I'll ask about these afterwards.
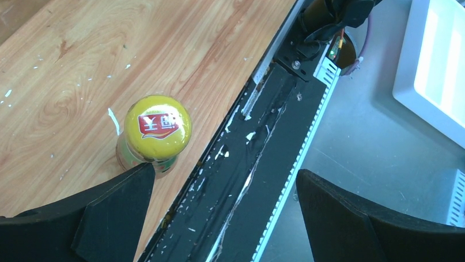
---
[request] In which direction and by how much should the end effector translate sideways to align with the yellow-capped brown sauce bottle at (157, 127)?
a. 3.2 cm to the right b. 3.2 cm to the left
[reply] b. 3.2 cm to the left
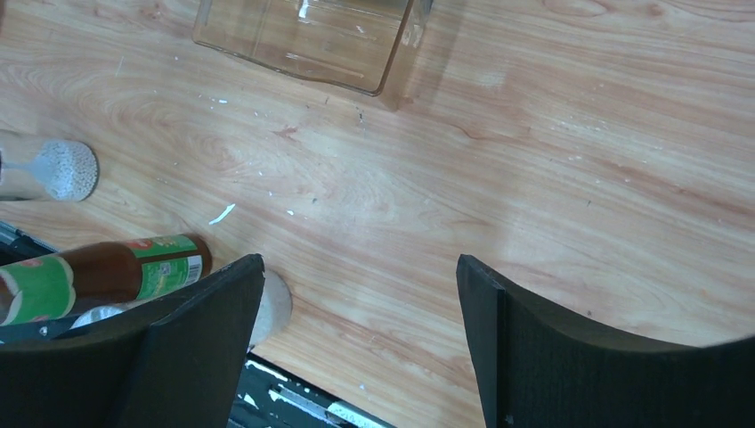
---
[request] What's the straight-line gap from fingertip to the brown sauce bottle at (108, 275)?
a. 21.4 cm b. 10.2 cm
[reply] a. 21.4 cm
